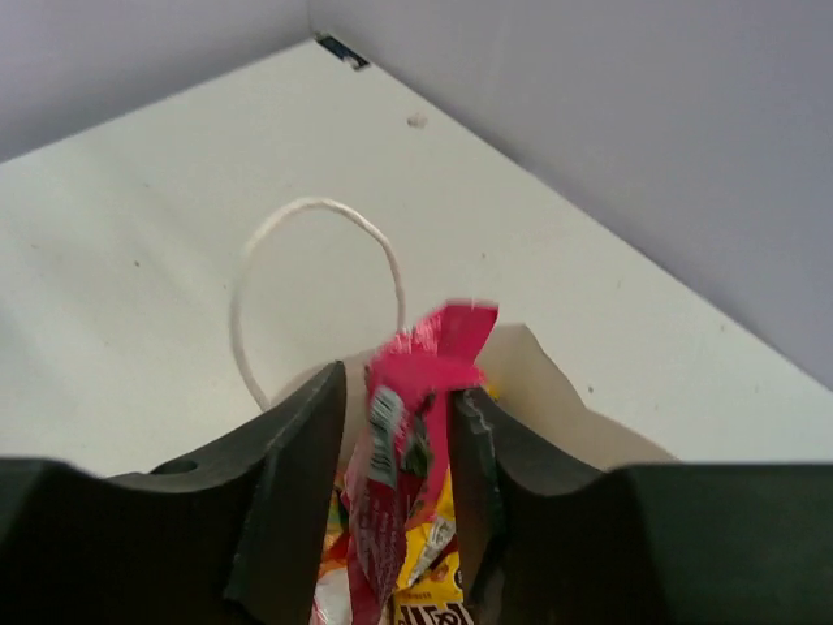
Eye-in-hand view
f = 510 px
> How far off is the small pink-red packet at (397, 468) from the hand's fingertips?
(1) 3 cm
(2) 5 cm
1
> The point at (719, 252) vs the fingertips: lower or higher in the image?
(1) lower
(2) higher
2
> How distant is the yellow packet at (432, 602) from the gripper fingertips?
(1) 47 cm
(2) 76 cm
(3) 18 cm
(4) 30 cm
3
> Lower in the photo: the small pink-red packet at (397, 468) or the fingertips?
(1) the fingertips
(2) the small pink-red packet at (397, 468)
2
